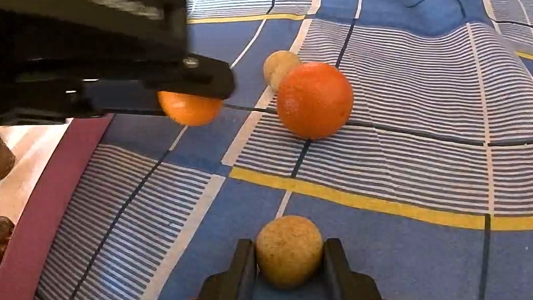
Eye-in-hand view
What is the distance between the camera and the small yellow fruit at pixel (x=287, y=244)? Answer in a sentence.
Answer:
The distance between the lens and the small yellow fruit at pixel (x=287, y=244) is 111 millimetres.
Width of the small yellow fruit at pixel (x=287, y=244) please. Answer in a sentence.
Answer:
The real-world width of the small yellow fruit at pixel (x=287, y=244) is close to 24 millimetres.
